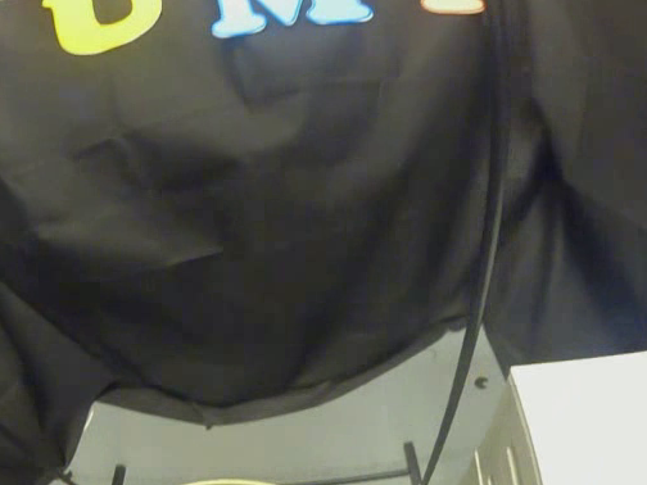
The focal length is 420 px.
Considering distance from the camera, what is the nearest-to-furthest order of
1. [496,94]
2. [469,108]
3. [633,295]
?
[496,94], [633,295], [469,108]

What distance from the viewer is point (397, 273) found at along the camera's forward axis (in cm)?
112.6

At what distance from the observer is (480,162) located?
1011 mm

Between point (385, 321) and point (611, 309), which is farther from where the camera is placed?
point (385, 321)

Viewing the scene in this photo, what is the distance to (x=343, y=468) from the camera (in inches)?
38.43

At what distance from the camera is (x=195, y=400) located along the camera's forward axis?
1163mm

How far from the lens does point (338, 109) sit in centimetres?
88.7

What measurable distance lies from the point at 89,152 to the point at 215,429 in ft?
3.38

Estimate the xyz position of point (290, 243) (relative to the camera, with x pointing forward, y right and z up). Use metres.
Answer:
(0.993, -0.078, -0.001)

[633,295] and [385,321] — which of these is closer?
[633,295]

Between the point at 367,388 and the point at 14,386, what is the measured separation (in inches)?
46.11

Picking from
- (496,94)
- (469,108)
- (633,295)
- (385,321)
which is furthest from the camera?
(385,321)

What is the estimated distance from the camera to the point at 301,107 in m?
0.87

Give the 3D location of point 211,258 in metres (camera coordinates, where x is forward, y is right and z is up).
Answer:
(0.978, -0.273, -0.039)

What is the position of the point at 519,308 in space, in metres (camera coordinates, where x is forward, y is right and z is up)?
(1.192, 0.627, -0.209)

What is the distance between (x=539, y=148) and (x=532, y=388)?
761mm

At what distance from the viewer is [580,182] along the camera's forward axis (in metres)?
0.83

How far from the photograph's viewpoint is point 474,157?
39.55 inches

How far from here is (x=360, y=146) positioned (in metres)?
0.93

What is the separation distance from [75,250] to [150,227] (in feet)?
0.68

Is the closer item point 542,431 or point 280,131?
point 542,431

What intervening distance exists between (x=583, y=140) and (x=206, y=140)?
0.84m

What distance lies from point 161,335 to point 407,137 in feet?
2.84
